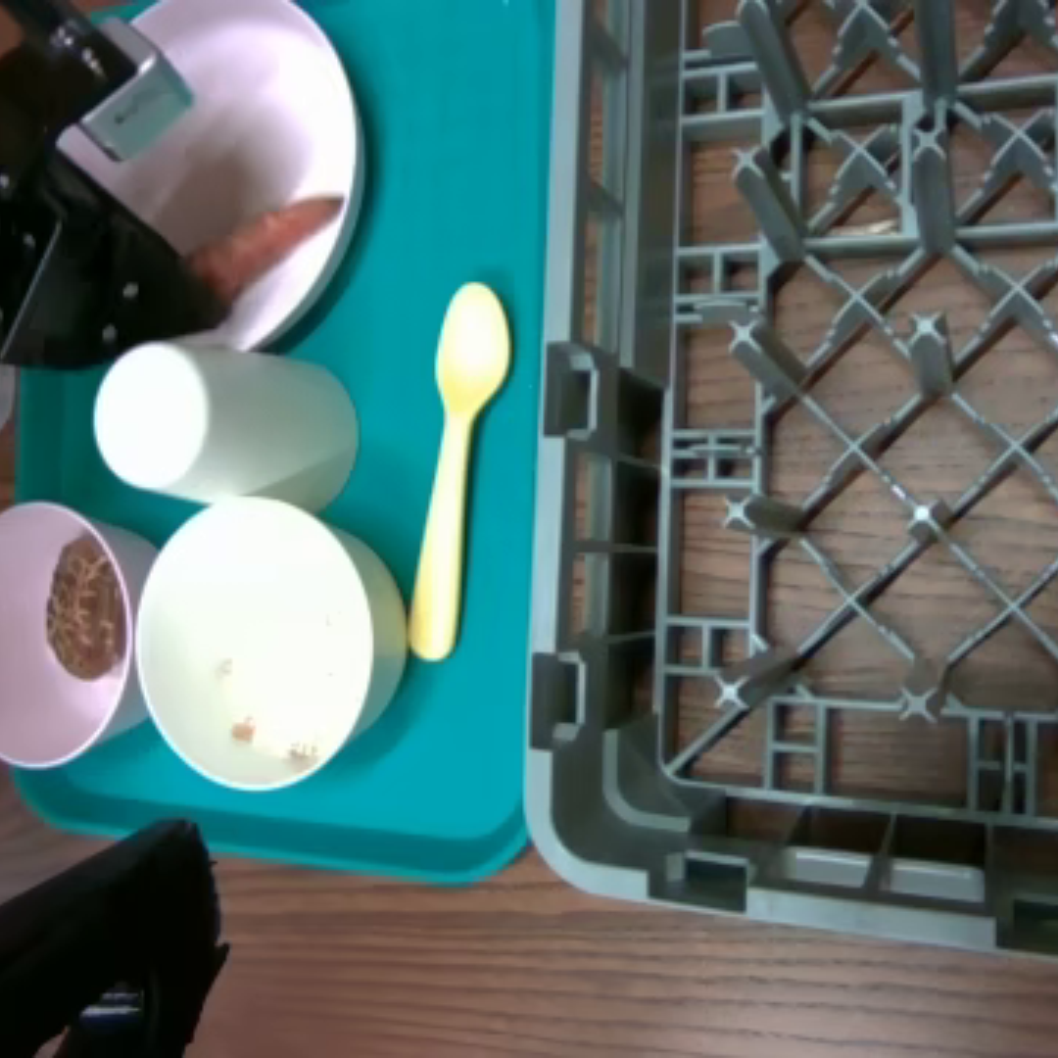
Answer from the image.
(1) The cup at <221, 421> less wide than 13 cm?
A) Yes
B) No
Solution: A)
(2) Tell me the distance from the viewpoint to the cup at <221, 421>.
A) 36.8 cm
B) 18.9 cm
Solution: A)
(3) which of the yellow spoon and the grey dish rack does the camera see from farther away
A) the yellow spoon
B) the grey dish rack
Solution: A)
(4) Give the true size of the cup at <221, 421> along its longest axis.
A) 10.1 cm
B) 6.0 cm
C) 17.1 cm
D) 29.0 cm
Solution: A)
